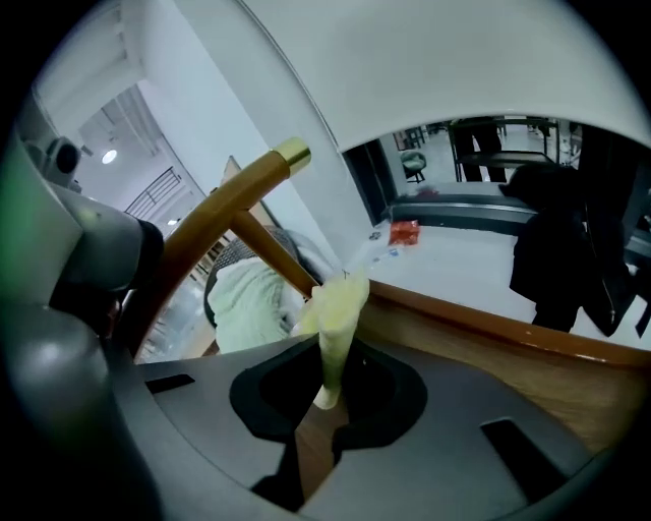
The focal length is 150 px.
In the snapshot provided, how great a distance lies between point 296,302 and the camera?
1.553ft

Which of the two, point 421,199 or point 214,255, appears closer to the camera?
point 421,199

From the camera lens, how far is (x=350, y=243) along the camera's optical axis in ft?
2.00

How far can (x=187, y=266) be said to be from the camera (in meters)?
0.08

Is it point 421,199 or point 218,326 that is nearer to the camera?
point 218,326

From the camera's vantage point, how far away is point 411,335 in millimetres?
96

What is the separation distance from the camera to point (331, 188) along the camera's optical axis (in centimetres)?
49.5

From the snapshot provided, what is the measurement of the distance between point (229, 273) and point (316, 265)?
42.9 centimetres

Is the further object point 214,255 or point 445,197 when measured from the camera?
point 214,255

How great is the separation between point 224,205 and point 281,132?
1.360ft

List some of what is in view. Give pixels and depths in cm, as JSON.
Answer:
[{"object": "upright wooden post", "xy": [220, 220], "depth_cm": 8.7}]

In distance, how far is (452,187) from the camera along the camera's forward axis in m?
0.60

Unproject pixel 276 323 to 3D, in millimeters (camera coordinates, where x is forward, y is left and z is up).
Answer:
(400, 154, -178)

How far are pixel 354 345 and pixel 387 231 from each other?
61.5cm

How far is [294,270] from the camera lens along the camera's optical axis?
0.444 ft

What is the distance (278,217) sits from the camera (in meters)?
0.69

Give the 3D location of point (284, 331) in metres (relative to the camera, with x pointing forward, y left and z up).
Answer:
(0.397, 0.131, -0.200)

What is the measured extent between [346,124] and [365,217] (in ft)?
1.20
